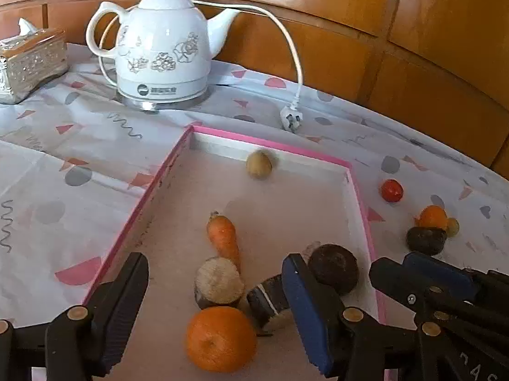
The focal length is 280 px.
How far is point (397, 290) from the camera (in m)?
0.114
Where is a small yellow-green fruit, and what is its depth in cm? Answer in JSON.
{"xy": [259, 163], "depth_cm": 29.0}
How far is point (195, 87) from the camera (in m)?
0.406
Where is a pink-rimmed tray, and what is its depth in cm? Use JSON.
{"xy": [308, 200], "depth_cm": 27.7}
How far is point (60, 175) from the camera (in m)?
0.265
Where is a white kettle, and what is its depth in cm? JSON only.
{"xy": [165, 46], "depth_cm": 34.0}
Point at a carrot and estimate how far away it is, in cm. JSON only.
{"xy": [223, 236], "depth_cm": 21.0}
